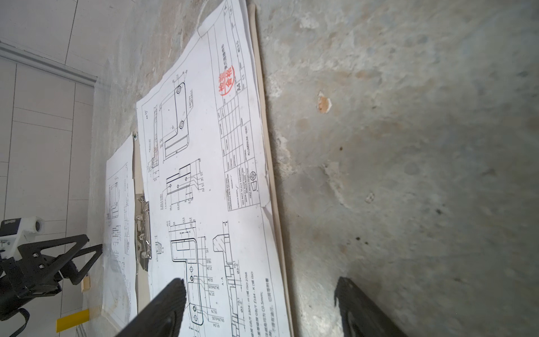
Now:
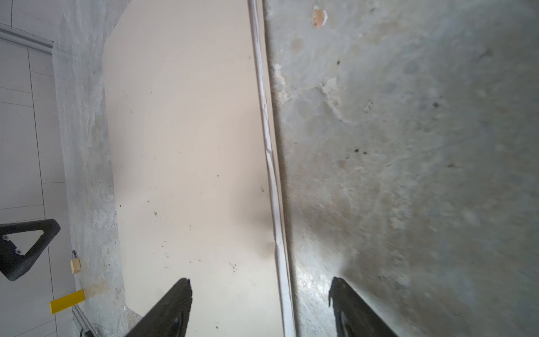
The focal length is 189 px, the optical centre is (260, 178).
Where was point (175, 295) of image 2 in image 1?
on the gripper
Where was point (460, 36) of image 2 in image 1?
[460, 150]
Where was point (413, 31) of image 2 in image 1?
[414, 135]
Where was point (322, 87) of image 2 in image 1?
[324, 168]
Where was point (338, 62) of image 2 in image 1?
[340, 148]
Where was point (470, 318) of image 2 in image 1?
out of view
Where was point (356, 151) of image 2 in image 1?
[357, 239]
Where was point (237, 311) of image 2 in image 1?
out of view
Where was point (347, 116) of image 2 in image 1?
[349, 202]
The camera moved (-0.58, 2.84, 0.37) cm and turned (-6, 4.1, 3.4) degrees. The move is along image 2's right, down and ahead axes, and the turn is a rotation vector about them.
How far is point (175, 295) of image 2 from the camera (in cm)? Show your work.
Match in image 1: it moves with the camera, so can't triangulate
Depth by eye ≈ 8.1 cm
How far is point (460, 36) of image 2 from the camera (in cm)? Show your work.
Match in image 1: (460, 150)
Lens distortion: small, but non-square pixels can throw off triangulation
Depth by eye ≈ 7.3 cm
